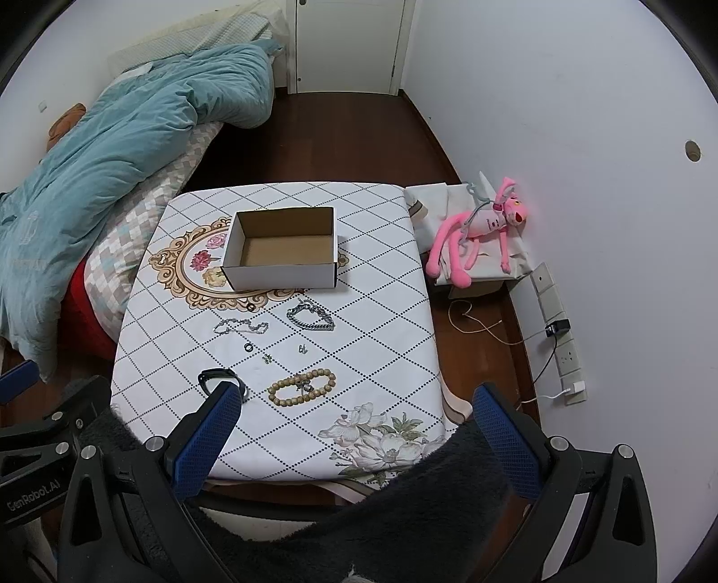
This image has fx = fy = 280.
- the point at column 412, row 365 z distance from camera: 0.404 m
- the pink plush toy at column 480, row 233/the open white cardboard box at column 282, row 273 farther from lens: the pink plush toy
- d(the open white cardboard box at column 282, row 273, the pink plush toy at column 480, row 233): 0.710 m
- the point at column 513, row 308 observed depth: 0.889 m
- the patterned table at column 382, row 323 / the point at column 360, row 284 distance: 0.078 m
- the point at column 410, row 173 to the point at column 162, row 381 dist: 1.400 m
